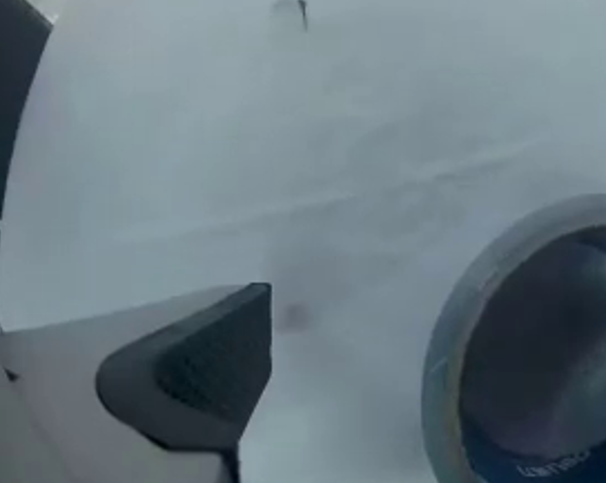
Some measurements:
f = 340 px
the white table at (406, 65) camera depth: 0.13 m
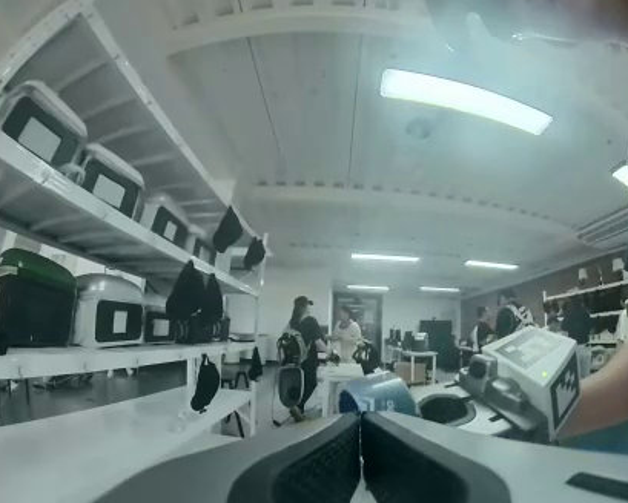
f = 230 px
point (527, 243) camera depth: 3.31 m
